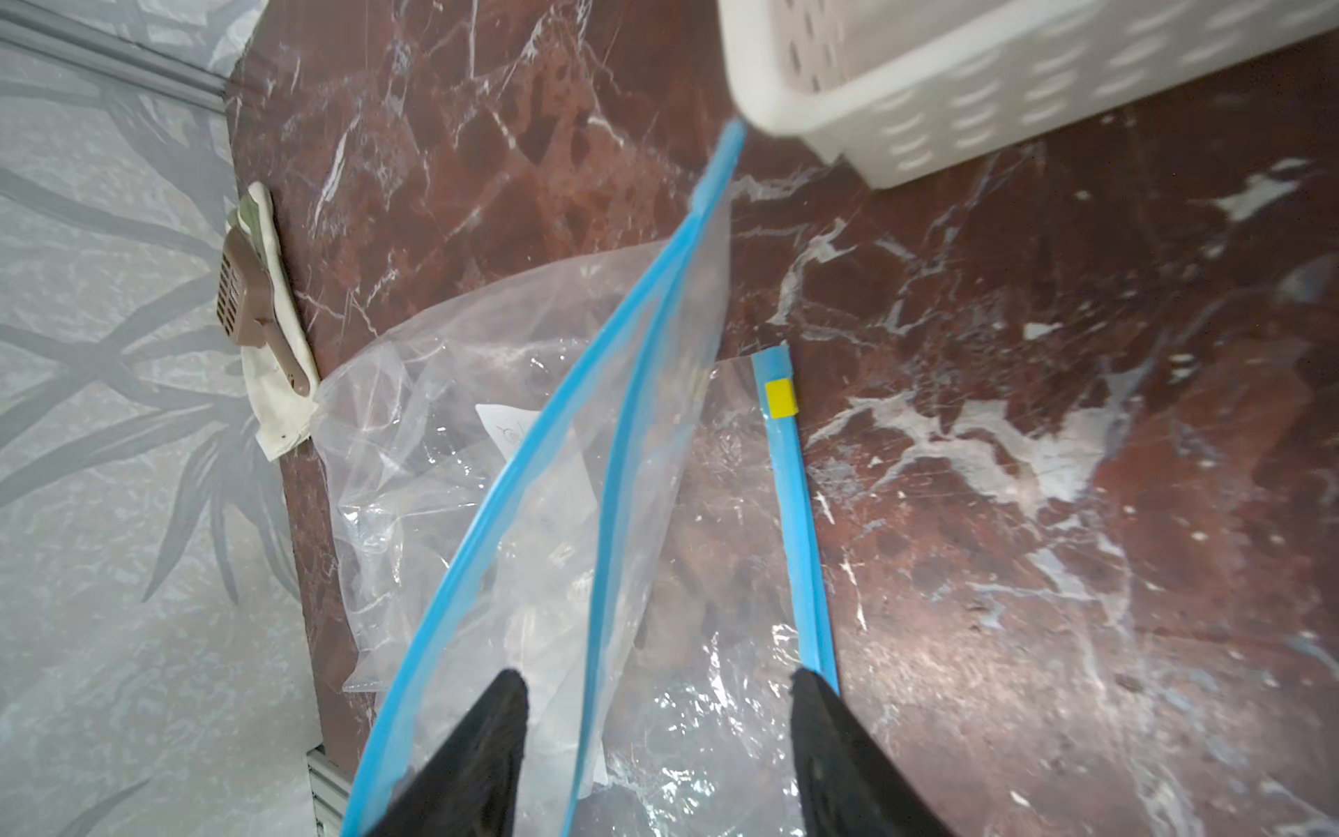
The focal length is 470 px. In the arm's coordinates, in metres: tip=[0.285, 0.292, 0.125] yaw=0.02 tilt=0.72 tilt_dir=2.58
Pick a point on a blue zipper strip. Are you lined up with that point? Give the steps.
Blue zipper strip: pixel (774, 358)
Where the gripper would land, going straight down: (825, 536)
Gap right in the picture ≈ -0.020 m
Gap up in the picture ≈ 0.065 m
Picture right, in the arm's axes = (cos(yaw), sin(yaw)) = (cos(0.02), sin(0.02)) = (1.000, 0.020)
Picture up, in the arm's axes = (-sin(yaw), cos(yaw)) = (-0.020, 1.000)
Move = gap right * picture right + gap up * picture up = -0.020 * (1.000, 0.020) + 0.065 * (-0.020, 1.000) = (-0.021, 0.065) m
Goal = tip + move = (0.285, 0.292) + (-0.021, 0.065) = (0.264, 0.357) m
Length of the move = sqrt((-0.021)^2 + 0.065^2) = 0.068 m
Lined up (within 0.02 m)? 0.068 >= 0.02, so no
